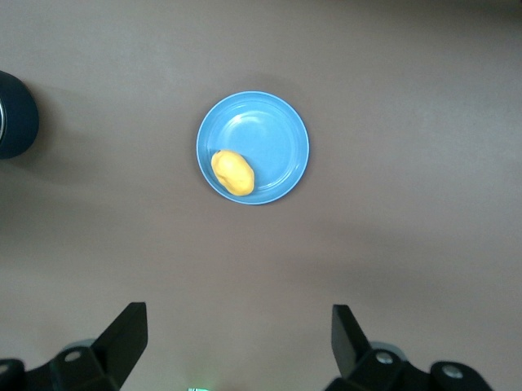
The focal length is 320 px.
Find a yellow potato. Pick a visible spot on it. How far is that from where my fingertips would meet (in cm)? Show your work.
Where the fingertips would meet: at (242, 311), depth: about 16.4 cm
Yellow potato: at (234, 174), depth: about 53.1 cm
Forward = object depth - fingertip depth = 53.1 - 16.4 = 36.7 cm
Right of the fingertips: about -3.7 cm
Down from the fingertips: about -9.7 cm
Distance = sqrt(forward^2 + right^2 + down^2) = sqrt(36.7^2 + (-3.7)^2 + (-9.7)^2) = 38.1 cm
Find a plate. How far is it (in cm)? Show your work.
Pixel: (254, 124)
Edges: (252, 91), (252, 204)
Size in the image = 204 - 91 = 113 px
Real size: about 20.0 cm
Depth = focal length * real size / size in the image = 320 * 20.0 / 113 = 56.6 cm
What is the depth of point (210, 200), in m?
0.605
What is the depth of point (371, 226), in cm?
61.0
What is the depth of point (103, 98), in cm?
57.1
